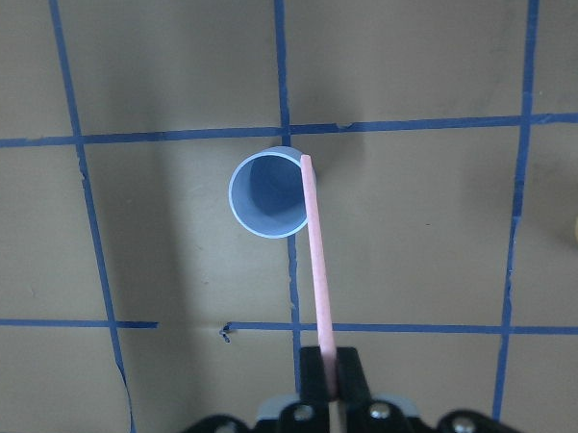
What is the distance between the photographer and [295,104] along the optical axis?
471 millimetres

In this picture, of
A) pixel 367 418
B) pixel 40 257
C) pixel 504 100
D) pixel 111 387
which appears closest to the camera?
pixel 367 418

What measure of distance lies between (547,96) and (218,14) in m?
0.339

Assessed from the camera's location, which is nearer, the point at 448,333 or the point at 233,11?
the point at 233,11

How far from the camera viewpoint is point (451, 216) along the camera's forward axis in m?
0.484

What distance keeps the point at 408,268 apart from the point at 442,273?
3.9cm

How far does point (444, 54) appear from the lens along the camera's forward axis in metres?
0.438

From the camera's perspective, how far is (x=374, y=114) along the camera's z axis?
46.3cm

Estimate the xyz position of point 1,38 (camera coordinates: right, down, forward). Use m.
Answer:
(-0.316, -0.195, 0.492)

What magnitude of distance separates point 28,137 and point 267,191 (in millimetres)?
290

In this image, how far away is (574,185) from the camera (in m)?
0.458

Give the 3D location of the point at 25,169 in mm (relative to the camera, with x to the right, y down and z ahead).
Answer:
(-313, -56, 535)

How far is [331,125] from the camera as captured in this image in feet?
1.550

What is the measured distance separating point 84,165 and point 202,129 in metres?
0.151

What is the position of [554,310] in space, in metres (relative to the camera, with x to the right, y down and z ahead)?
(0.300, 0.106, 0.500)

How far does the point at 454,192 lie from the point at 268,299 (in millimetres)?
247

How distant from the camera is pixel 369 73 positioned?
17.80 inches

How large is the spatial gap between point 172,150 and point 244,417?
1.188 ft

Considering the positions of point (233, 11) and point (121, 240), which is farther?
point (121, 240)

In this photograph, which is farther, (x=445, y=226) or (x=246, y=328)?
(x=246, y=328)

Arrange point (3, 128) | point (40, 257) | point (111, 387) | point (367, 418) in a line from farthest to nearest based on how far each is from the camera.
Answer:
point (111, 387)
point (40, 257)
point (3, 128)
point (367, 418)

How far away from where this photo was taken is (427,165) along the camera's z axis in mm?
472

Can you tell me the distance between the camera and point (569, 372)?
520mm
